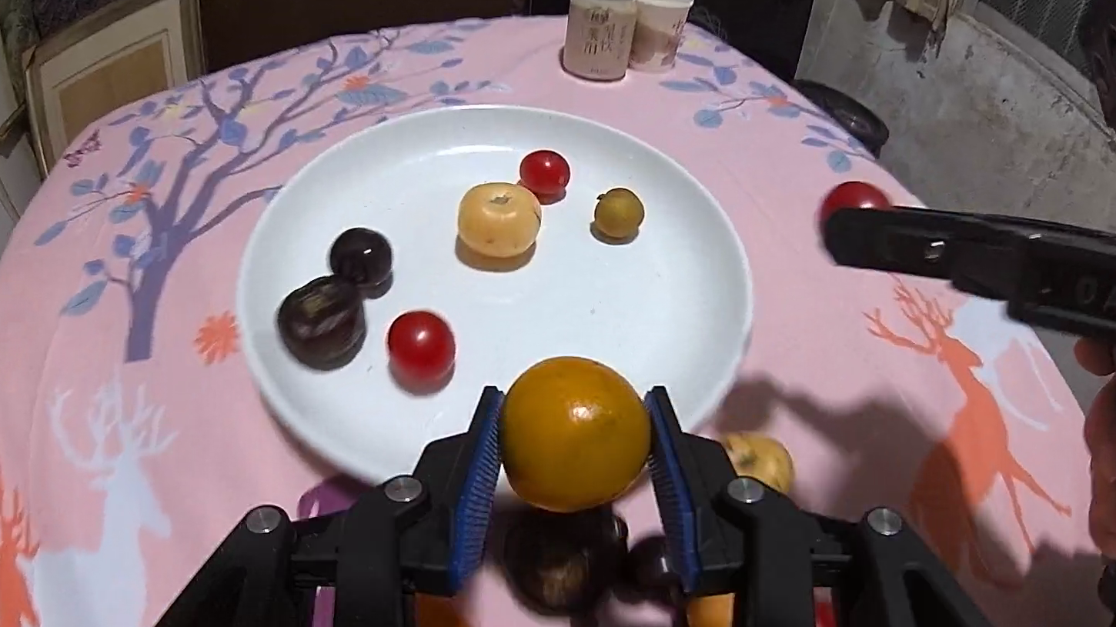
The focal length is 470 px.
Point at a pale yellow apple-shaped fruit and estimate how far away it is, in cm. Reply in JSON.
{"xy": [499, 218], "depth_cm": 22.9}
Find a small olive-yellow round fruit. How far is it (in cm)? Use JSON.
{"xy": [619, 213], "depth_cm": 25.7}
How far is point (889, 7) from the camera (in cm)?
107.5
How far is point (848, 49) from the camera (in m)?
1.294
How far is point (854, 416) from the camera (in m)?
0.215
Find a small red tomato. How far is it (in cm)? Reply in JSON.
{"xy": [420, 348], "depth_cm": 18.1}
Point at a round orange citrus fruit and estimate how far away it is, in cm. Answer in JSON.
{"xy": [576, 432], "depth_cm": 9.5}
